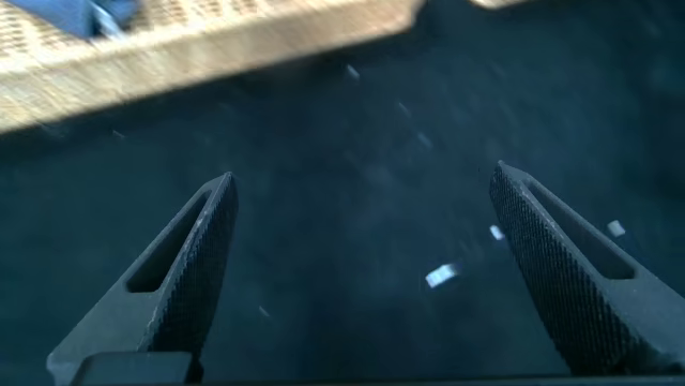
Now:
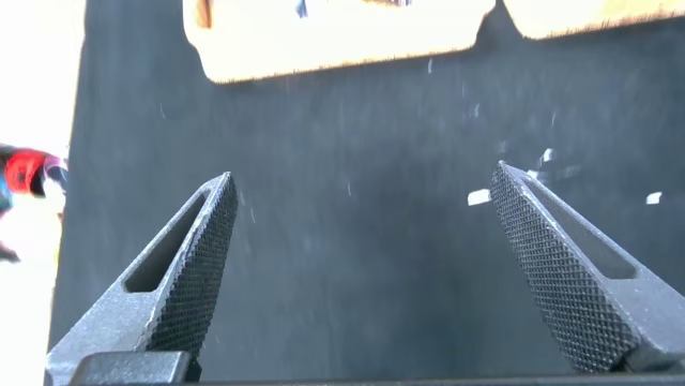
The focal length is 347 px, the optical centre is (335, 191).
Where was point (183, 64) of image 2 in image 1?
out of view
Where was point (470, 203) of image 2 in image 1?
[430, 283]
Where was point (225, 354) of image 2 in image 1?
out of view
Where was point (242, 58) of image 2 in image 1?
out of view
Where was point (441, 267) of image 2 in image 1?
out of view
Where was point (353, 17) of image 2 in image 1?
out of view
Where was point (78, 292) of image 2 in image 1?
out of view
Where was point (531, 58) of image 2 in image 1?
[479, 37]
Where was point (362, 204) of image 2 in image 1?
[284, 328]
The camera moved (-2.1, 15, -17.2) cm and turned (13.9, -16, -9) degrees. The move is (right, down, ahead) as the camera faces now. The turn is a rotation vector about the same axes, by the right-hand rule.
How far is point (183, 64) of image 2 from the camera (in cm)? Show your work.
Match in image 1: out of view, so can't triangulate
Depth by eye ≈ 48.9 cm
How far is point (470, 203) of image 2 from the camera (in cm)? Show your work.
Match in image 1: (430, 283)
Lens distortion: small
Without the rotation = (430, 283) rotated by (-13.9, 16, 9) degrees = (537, 428)
Shift in y = 428 - 203 = 225 px
Pixels from centre = 428 - 191 = 237 px
Depth = (focal length * move down - pixels from centre * move ahead) / shift = (347 * 15 - 237 * (-17.2)) / 225 = (5205 - (-4076.4)) / 225 = 9281.4 / 225 = 41.3 cm
